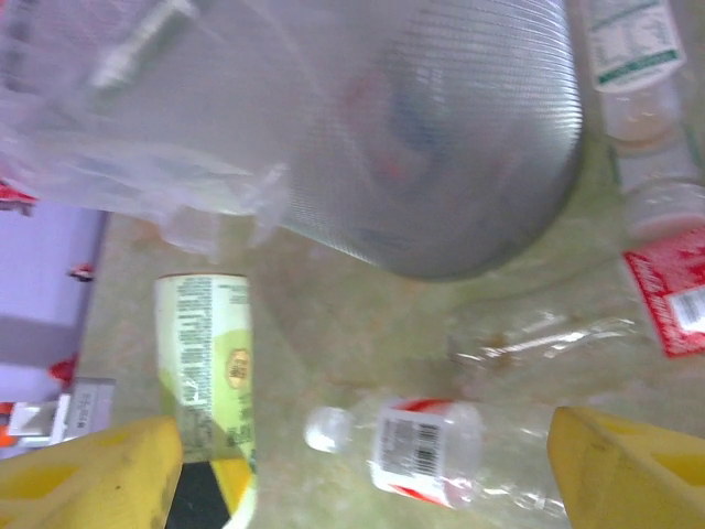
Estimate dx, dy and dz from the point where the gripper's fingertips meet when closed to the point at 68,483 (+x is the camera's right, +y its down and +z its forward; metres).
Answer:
(-0.046, -0.003, -0.028)

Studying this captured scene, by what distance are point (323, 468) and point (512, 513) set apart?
156mm

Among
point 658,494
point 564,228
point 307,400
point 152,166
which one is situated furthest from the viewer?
point 307,400

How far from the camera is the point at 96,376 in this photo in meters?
0.62

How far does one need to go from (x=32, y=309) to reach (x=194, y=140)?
76.2cm

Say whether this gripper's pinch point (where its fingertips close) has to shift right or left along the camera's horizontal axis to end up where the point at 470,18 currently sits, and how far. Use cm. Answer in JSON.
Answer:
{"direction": "right", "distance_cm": 4.0}

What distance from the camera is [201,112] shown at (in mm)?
118

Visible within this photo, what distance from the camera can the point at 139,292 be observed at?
0.62 meters

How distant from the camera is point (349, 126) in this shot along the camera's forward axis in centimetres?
15.1

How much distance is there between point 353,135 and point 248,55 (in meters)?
0.06

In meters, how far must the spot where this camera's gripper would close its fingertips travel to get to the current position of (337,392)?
0.29

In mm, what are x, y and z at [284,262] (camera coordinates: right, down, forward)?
(-76, -3, 461)

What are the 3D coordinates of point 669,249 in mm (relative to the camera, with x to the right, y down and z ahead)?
(160, -8, 217)

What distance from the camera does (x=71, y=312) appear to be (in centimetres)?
74.9

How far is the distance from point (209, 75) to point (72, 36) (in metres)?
0.19

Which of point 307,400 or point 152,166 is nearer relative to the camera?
point 152,166

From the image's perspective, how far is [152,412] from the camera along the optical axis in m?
0.52

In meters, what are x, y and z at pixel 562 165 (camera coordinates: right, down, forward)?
(0.134, -0.064, 0.276)

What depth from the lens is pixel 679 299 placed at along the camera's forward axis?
206 mm

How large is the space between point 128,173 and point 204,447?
0.20 metres

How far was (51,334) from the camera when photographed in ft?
2.36

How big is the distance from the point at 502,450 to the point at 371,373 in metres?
0.12

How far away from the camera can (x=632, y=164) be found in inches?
10.04

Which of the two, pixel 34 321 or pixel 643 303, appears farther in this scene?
pixel 34 321

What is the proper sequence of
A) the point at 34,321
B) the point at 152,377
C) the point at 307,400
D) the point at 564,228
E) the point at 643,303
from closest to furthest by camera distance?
the point at 643,303, the point at 564,228, the point at 307,400, the point at 152,377, the point at 34,321

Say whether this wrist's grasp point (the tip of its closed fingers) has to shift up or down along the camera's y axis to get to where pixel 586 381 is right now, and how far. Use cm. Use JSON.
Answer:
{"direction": "down", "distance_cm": 3.8}

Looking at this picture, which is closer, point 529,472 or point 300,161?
point 300,161
